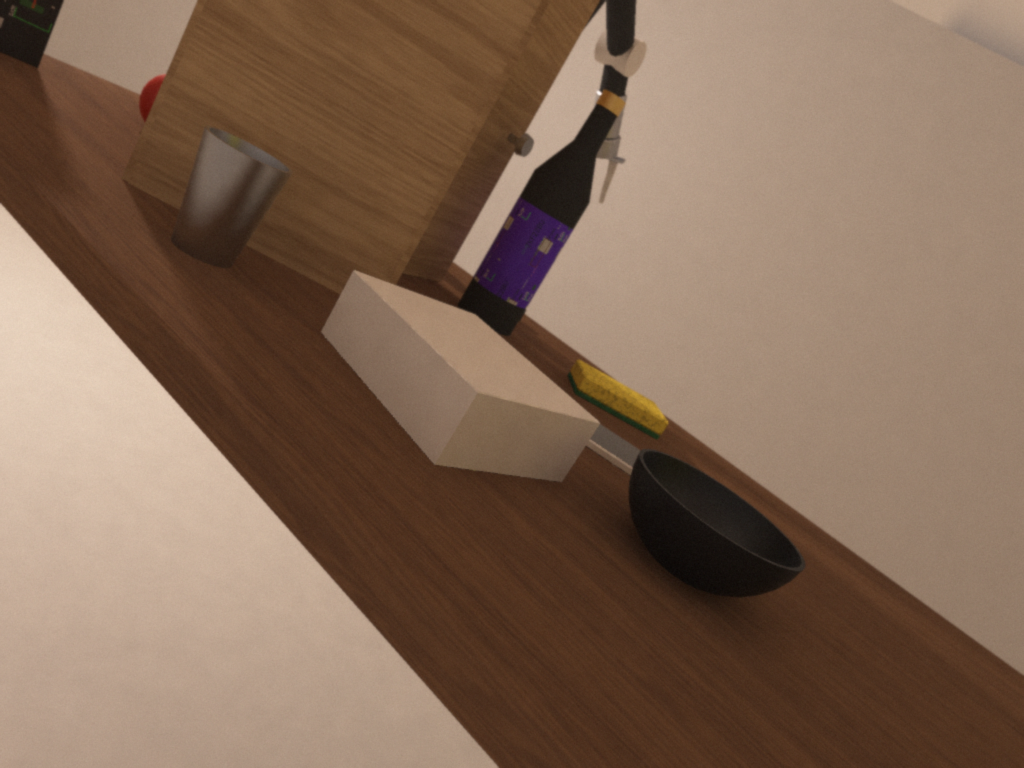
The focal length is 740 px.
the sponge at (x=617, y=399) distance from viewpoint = 32.7 in.
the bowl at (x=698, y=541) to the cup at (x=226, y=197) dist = 15.6 in.
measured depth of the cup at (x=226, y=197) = 20.7 in.
